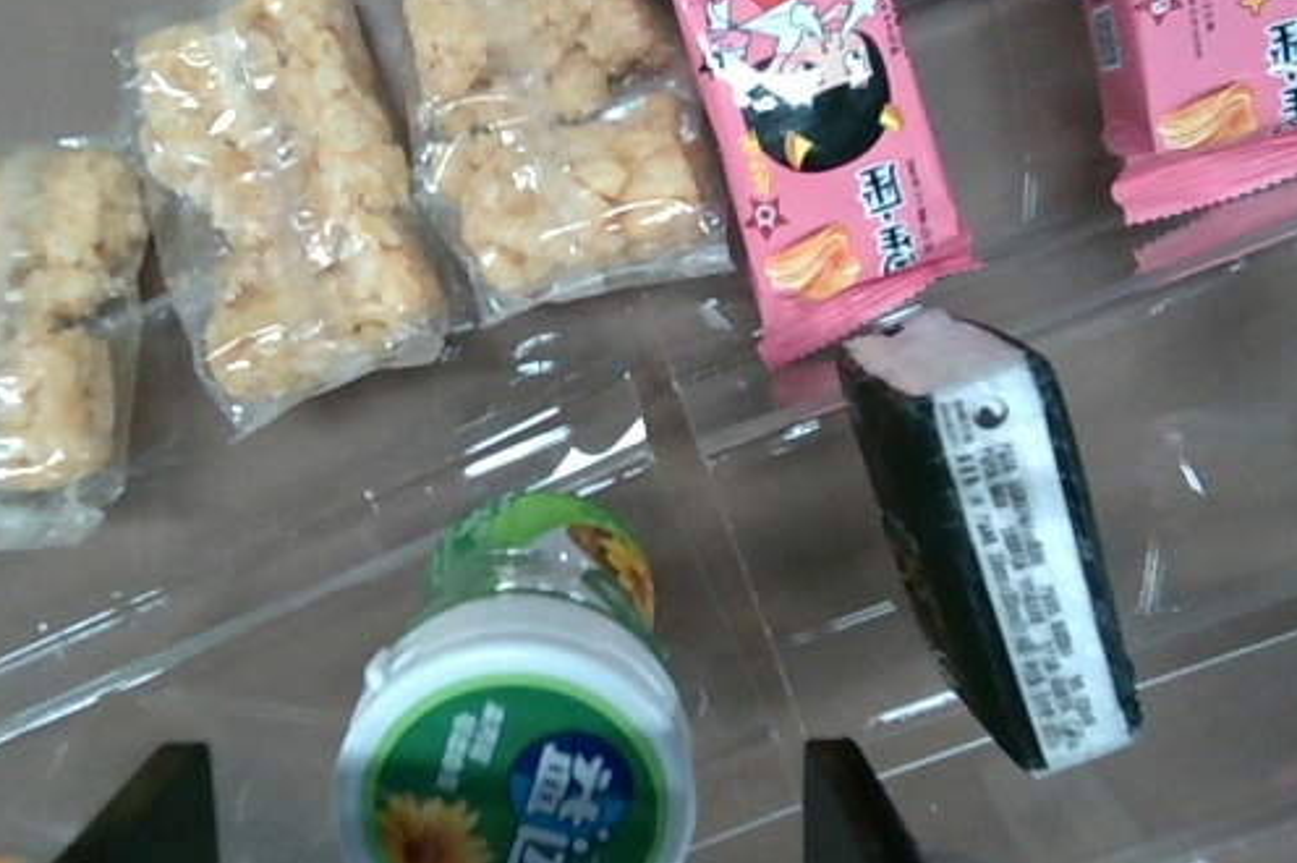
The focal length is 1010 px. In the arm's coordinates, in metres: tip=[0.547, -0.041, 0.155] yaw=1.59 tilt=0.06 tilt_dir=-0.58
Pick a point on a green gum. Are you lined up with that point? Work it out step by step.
Green gum: pixel (511, 780)
Spot straight below the gripper: (518, 750)
Gap right in the picture: about -0.001 m
Gap up in the picture: about -0.001 m
Picture right, in the arm's axes = (cos(yaw), sin(yaw)) = (cos(1.59), sin(1.59)) = (-0.019, 1.000)
Picture up, in the arm's axes = (-sin(yaw), cos(yaw)) = (-1.000, -0.019)
Move = gap right * picture right + gap up * picture up = -0.001 * (-0.019, 1.000) + (-0.001) * (-1.000, -0.019) = (0.001, -0.001) m
Target = tip + move = (0.547, -0.041) + (0.001, -0.001) = (0.548, -0.042) m
Length of the move = sqrt(0.001^2 + (-0.001)^2) = 0.001 m
Lined up (within 0.02 m)? 0.001 < 0.02, so yes
